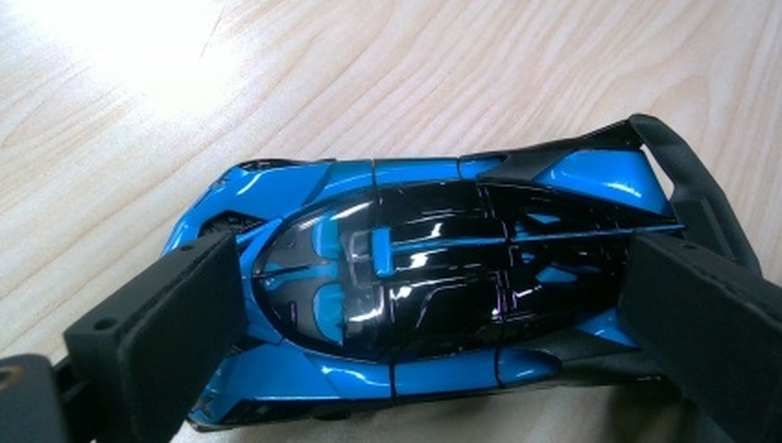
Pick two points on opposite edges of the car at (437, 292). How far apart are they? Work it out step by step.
Real span ≈ 6.0 cm
Opposite edges: (423, 160), (450, 398)
Span in the image = sqrt((450 - 423)^2 + (398 - 160)^2) = 240 px
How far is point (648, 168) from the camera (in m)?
0.107
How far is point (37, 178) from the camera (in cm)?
13.2
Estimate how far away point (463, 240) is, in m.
0.089
